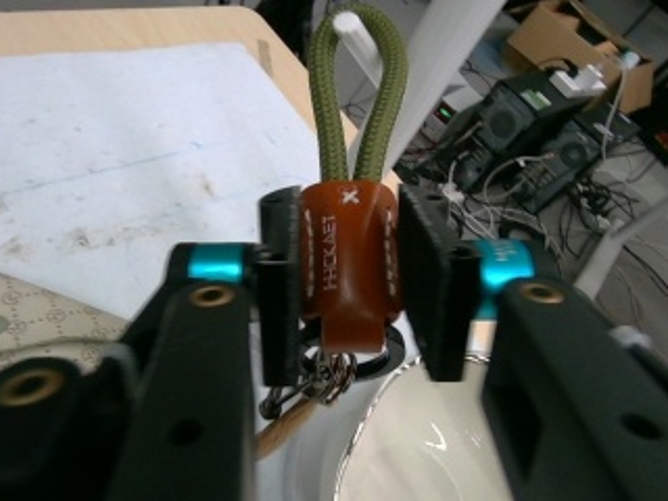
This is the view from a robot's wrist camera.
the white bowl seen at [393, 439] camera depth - 234 mm
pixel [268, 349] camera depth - 92 mm
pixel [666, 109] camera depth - 2307 mm
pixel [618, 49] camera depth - 2131 mm
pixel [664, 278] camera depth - 1671 mm
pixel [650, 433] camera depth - 53 mm
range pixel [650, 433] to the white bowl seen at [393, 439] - 196 mm
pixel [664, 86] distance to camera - 2314 mm
